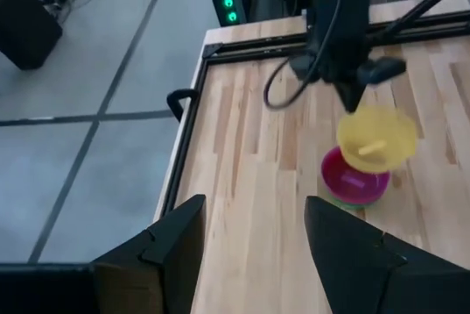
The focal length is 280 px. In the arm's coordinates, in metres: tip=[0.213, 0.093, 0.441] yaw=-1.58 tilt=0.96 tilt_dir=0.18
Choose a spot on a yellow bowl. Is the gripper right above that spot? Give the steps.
Yellow bowl: at (377, 134)
Going straight down, the gripper lands: below the picture
Offset right in the picture ≈ 0.153 m
Offset up in the picture ≈ 0.258 m
Picture right, in the arm's axes = (cos(yaw), sin(yaw)) = (cos(-1.58), sin(-1.58)) = (-0.009, -1.000)
Picture up, in the arm's axes = (-sin(yaw), cos(yaw)) = (1.000, -0.009)
Move = offset right · picture right + offset up · picture up = 0.153 · (-0.009, -1.000) + 0.258 · (1.000, -0.009) = (0.257, -0.155) m
Target = tip + move = (0.213, 0.093) + (0.257, -0.155) = (0.470, -0.062) m
Distance to move = √(0.257² + (-0.155)²) = 0.300 m
Lined up (within 0.02 m)? 0.300 ≥ 0.02, so no
